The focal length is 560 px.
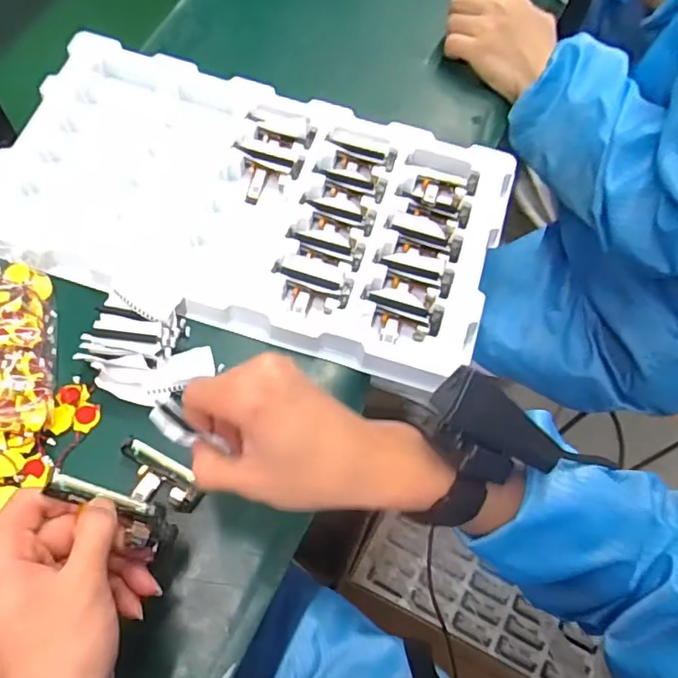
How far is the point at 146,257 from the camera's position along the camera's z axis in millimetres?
483

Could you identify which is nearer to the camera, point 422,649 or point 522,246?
point 422,649

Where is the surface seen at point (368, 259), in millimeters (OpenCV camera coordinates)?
(22, -62, 501)

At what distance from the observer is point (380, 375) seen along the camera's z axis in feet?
1.510

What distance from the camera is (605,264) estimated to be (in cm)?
71.3

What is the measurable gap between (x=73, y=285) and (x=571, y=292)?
57.9 cm

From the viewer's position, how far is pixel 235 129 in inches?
22.20

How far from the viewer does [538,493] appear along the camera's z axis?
0.322 metres

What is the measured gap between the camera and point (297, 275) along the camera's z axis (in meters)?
0.491

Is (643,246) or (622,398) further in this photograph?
(622,398)

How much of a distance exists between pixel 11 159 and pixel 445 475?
18.07 inches

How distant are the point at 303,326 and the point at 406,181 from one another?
0.178 metres

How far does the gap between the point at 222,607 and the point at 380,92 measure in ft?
1.745

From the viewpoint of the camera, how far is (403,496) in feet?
0.981

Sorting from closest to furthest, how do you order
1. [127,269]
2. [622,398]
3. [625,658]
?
[625,658] → [127,269] → [622,398]

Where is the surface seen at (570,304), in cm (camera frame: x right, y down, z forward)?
(27.9, -3.4, 74.1)

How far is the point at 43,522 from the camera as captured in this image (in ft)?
0.912

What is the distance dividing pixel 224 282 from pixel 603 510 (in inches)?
12.77

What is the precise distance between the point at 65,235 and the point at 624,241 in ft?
1.611

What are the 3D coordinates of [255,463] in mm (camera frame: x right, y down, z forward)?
(-46, 68, 294)

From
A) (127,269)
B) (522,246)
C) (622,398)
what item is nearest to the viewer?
(127,269)

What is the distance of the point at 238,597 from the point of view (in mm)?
366

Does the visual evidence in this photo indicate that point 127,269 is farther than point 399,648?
No
